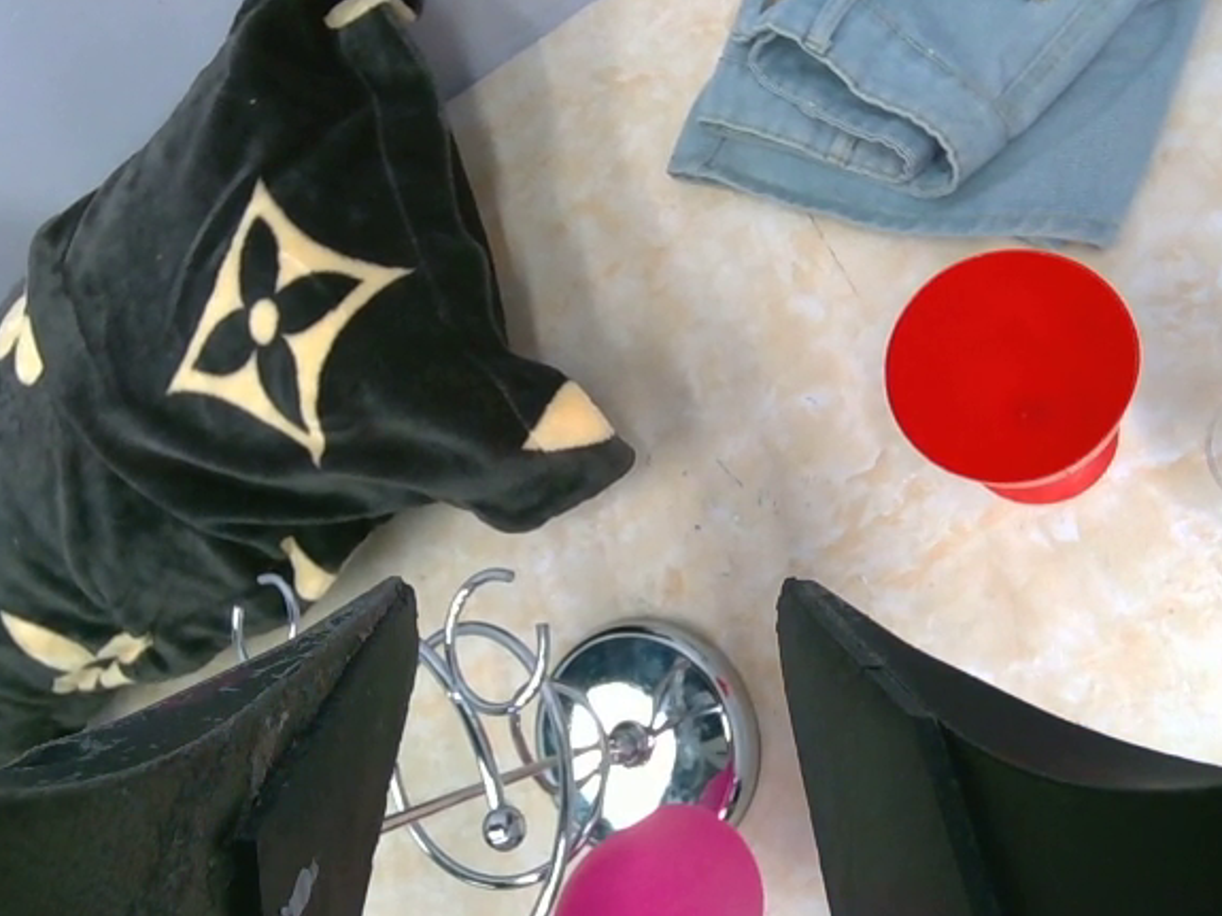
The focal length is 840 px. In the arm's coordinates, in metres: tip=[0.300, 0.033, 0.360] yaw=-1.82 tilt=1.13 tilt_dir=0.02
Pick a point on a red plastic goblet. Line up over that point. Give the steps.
Red plastic goblet: pixel (1012, 368)
Spot straight below the gripper: (924, 627)
Gap right in the image ≈ 0.061 m
Gap up in the image ≈ 0.088 m
Image right, in the arm's axes = (cos(yaw), sin(yaw)) = (cos(-1.82), sin(-1.82)) = (-0.247, -0.969)
Image up, in the arm's axes = (-sin(yaw), cos(yaw)) = (0.969, -0.247)
Move = gap right * image right + gap up * image up = 0.061 * (-0.247, -0.969) + 0.088 * (0.969, -0.247) = (0.070, -0.081) m
Goal = tip + move = (0.300, 0.033) + (0.070, -0.081) = (0.370, -0.048) m
Distance to move = sqrt(0.070^2 + (-0.081)^2) = 0.107 m
Lined up to begin with (within 0.02 m)? 0.107 >= 0.02, so no
